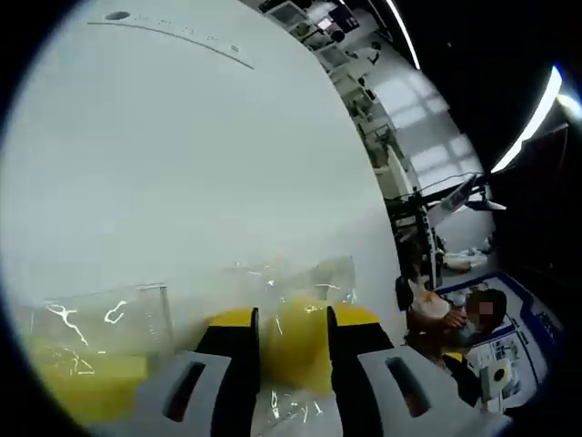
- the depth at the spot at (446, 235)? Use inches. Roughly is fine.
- about 126 inches
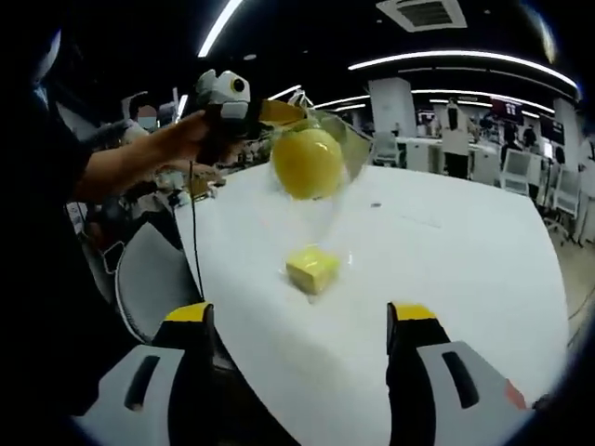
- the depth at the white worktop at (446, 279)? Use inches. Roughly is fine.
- about 11 inches
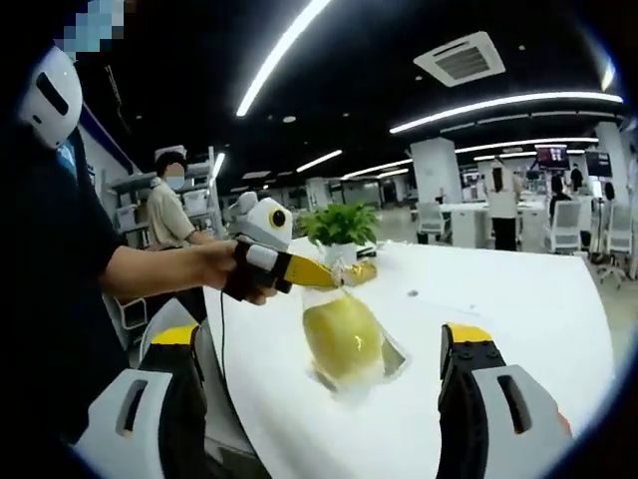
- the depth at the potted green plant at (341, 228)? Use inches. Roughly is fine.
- about 37 inches
